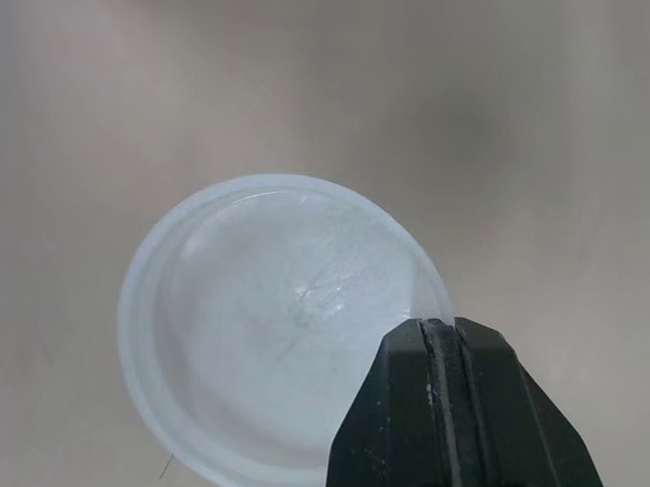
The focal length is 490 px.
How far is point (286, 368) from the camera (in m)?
0.113
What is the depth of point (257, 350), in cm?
11.1
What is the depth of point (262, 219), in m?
0.106
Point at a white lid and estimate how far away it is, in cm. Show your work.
Location: (265, 291)
Endpoints: (173, 452), (360, 196)
Apparent size = √((360 − 173)² + (452 − 196)²) = 317 px
Real size ≈ 6.7 cm
Depth = focal length × real size / apparent size = 490 × 6.7 / 317 = 10.4 cm
